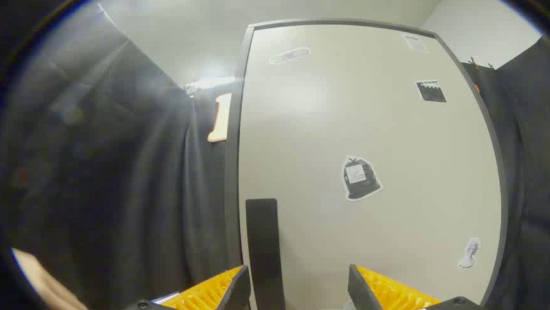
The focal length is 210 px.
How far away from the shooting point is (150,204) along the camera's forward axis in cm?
71.5

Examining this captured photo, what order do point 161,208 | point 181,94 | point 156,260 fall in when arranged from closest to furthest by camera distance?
point 156,260 < point 161,208 < point 181,94

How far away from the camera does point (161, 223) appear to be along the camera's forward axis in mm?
745

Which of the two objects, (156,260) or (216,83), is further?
(216,83)

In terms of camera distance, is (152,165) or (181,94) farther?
(181,94)

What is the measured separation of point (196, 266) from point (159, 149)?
621mm

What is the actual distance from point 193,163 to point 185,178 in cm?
8.9

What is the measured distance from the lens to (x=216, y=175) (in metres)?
0.888

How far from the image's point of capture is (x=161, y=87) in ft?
2.650

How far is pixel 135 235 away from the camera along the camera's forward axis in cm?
59.1

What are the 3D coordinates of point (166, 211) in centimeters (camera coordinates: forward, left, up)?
(79.2, 49.0, -26.0)

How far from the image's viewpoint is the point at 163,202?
79.0 centimetres

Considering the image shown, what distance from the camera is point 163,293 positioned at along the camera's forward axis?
0.573 meters

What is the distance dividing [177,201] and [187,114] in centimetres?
51.4

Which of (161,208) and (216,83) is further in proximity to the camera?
(216,83)

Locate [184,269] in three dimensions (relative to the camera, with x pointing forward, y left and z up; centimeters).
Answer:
(76.0, 45.2, -57.7)

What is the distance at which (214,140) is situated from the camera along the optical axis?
940 millimetres

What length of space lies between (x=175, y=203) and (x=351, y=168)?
88.1 cm

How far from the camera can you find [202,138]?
965mm

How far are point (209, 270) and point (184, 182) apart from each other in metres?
0.478

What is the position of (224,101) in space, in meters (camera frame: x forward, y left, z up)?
(0.993, 0.255, 0.308)

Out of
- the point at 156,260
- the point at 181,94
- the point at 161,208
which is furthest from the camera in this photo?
the point at 181,94

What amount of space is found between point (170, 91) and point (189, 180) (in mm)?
514
